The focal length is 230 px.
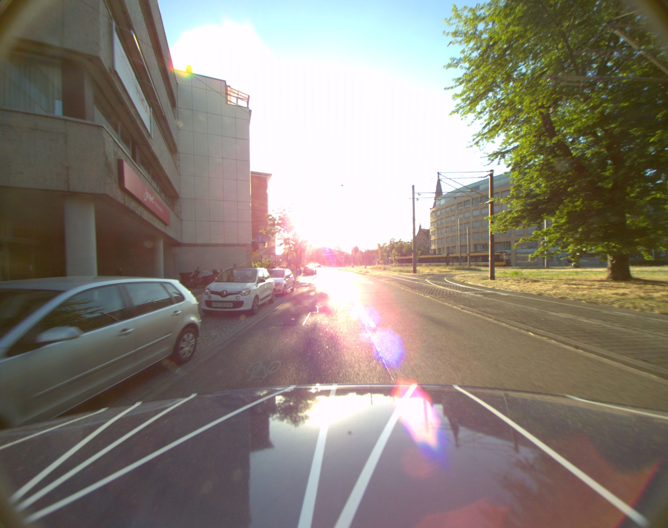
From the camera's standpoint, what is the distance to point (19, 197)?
6321 mm

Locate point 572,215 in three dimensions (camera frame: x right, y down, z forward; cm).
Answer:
(1078, -231, 1068)

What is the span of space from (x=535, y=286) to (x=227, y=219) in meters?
22.7

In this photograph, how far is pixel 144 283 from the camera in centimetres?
1917

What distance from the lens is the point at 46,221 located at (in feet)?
30.8

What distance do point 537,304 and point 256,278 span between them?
1022 cm

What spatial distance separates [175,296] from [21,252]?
74.3 feet

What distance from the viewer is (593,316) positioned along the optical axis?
6579mm

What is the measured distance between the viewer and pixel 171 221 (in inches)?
645

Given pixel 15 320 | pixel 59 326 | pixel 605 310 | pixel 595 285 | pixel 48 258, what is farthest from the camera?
pixel 48 258

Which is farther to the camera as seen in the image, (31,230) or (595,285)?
(31,230)

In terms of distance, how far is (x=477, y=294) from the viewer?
11.3 metres

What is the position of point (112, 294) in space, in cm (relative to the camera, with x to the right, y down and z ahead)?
(-282, 35, 298)

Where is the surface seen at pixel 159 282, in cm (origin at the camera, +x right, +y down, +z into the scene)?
(-1157, 104, 1545)

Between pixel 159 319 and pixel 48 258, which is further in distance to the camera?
pixel 48 258

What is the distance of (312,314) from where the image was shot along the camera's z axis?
8.12 m

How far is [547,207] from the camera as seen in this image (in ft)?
35.0

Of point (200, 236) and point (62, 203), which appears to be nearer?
point (62, 203)

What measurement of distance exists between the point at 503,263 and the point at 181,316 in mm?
56675

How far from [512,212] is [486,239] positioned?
222ft

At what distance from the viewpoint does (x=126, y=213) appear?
8507mm

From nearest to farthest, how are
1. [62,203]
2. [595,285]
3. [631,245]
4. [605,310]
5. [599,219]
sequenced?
[62,203] < [605,310] < [631,245] < [599,219] < [595,285]

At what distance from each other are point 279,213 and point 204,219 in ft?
71.3
